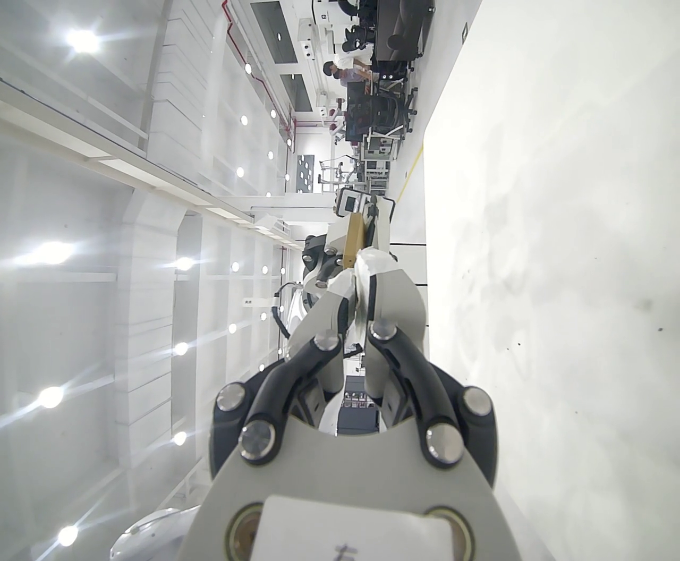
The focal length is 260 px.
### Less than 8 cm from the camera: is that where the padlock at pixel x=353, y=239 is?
no

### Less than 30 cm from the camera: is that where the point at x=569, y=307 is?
yes

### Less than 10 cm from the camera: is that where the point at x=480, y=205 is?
no

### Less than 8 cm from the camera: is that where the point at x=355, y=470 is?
yes

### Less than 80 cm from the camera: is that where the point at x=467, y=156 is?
yes

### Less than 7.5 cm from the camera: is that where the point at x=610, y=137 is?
no

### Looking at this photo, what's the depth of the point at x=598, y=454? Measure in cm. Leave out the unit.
15.3

